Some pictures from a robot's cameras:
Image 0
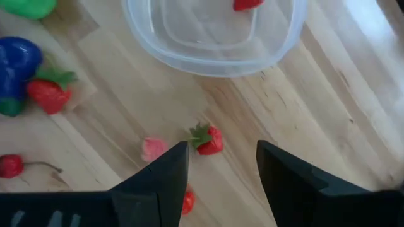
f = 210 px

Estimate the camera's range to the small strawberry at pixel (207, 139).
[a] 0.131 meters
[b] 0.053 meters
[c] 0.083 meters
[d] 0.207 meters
[d]
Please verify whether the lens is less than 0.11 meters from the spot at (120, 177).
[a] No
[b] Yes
[a]
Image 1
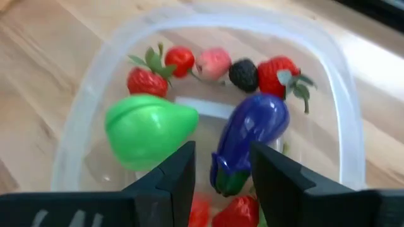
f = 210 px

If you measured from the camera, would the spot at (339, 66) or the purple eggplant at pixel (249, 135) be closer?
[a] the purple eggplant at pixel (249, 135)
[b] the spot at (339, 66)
[a]
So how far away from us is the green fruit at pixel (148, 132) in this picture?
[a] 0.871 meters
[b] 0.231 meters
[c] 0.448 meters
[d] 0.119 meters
[d]
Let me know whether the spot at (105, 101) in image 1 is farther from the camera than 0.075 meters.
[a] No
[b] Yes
[b]
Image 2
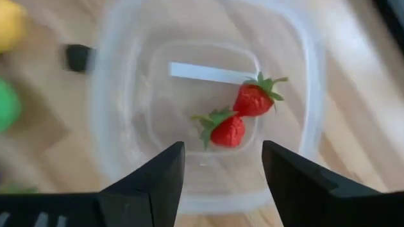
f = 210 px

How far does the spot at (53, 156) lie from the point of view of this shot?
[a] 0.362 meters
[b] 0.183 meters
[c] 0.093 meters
[b]
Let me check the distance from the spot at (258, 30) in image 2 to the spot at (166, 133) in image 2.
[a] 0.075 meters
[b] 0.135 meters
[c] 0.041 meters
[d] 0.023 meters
[b]
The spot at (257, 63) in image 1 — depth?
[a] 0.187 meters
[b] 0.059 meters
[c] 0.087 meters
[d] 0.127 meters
[a]
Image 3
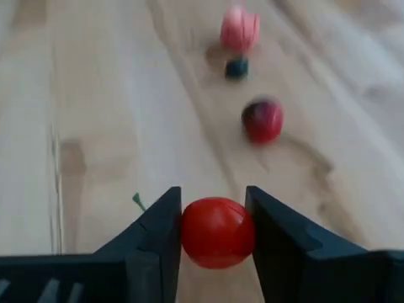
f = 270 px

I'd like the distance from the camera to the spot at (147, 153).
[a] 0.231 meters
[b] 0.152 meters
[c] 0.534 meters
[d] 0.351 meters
[b]
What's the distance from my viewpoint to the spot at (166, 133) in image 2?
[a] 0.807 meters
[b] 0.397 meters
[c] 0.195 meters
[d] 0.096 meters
[c]
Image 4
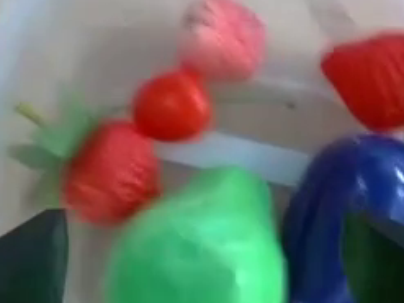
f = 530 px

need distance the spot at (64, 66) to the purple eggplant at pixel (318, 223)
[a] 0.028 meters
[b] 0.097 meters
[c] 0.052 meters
[b]
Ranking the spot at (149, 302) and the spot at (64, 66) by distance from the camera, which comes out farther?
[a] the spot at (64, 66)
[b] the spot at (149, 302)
[a]
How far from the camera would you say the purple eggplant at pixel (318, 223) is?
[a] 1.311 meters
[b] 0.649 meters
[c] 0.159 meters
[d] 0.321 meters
[c]
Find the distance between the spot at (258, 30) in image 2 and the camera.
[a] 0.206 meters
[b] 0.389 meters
[a]
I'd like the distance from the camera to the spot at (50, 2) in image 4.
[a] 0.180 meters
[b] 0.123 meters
[a]
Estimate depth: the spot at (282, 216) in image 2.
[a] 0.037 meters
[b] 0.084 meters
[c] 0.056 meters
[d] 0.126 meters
[b]
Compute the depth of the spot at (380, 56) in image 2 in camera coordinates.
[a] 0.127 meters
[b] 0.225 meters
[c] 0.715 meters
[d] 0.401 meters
[b]
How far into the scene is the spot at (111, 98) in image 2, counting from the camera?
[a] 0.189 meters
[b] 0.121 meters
[a]
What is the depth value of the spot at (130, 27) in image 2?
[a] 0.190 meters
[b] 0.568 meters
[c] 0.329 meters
[a]
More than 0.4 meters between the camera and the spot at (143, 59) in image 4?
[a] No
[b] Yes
[a]
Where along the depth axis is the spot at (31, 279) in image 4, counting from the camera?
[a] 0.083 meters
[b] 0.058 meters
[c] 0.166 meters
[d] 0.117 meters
[a]
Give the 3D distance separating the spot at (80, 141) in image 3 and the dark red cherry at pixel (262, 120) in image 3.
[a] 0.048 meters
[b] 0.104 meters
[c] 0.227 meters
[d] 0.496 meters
[b]
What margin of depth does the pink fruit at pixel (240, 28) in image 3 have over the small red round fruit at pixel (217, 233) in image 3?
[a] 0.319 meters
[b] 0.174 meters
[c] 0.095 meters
[c]
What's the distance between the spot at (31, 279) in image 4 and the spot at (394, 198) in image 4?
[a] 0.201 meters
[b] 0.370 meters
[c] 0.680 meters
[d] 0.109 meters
[d]
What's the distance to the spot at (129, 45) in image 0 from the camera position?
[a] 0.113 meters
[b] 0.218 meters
[b]
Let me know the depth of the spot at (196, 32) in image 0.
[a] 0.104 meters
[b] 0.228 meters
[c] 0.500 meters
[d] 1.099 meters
[b]
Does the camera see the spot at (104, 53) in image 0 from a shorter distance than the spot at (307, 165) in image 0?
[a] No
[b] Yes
[a]
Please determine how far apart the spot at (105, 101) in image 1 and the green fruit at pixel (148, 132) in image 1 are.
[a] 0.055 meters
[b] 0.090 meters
[b]
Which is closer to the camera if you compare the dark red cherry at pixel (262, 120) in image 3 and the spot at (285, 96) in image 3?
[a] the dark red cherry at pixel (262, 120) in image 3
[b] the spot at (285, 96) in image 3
[a]
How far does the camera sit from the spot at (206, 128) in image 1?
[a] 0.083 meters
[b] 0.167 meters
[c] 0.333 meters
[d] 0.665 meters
[b]
